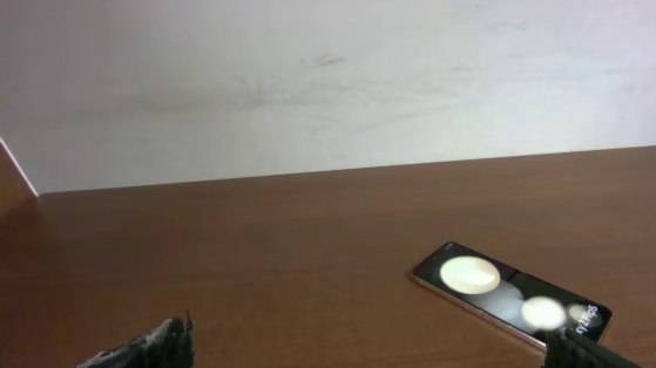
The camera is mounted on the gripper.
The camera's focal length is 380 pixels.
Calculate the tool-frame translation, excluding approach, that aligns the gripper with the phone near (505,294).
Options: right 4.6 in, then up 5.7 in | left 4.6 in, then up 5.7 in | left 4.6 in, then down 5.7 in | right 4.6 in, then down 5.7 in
right 4.6 in, then down 5.7 in
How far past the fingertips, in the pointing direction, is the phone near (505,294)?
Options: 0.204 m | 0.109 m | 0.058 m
0.204 m
